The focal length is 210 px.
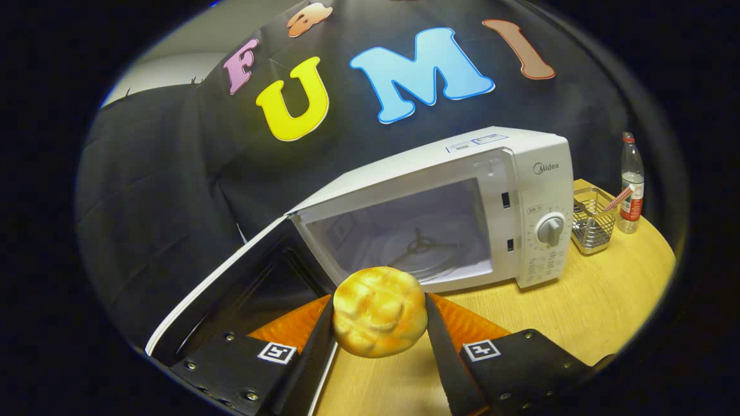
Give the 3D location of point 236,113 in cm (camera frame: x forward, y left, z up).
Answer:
(66.5, 57.1, 46.6)

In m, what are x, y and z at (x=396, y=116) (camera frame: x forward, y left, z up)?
(0.533, -0.070, 0.296)

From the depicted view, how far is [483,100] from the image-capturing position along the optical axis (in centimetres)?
42.4

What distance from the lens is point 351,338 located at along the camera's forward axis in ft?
0.332

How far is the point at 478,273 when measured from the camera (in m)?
0.258

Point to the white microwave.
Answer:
(452,201)

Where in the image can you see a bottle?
(629, 177)

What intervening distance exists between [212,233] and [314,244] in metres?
0.733

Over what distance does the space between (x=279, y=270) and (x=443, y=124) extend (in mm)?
537

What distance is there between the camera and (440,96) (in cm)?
46.2

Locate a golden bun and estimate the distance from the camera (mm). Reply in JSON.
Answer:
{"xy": [378, 312], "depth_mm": 107}

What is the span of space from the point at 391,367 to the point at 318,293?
0.593 feet

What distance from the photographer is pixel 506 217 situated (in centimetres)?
19.8

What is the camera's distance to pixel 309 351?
0.070 m

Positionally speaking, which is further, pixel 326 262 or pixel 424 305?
pixel 326 262

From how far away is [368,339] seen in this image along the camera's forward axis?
9.9cm

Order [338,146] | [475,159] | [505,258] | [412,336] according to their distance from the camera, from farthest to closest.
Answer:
[338,146]
[505,258]
[475,159]
[412,336]

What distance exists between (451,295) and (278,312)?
26.6cm

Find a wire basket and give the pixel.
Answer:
[591, 224]

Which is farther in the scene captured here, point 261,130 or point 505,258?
point 261,130

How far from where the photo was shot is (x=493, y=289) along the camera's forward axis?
0.266 metres
